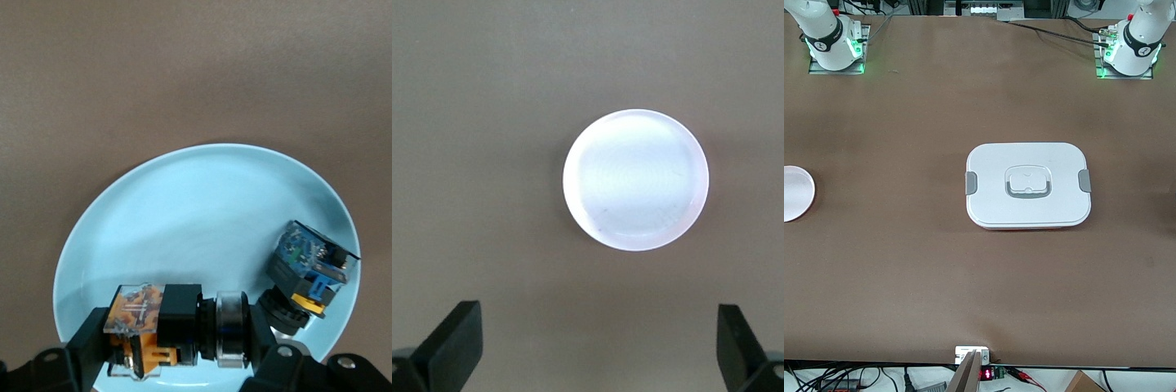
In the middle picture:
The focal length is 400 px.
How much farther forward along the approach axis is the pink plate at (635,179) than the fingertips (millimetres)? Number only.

364

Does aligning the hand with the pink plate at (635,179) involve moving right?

Yes.

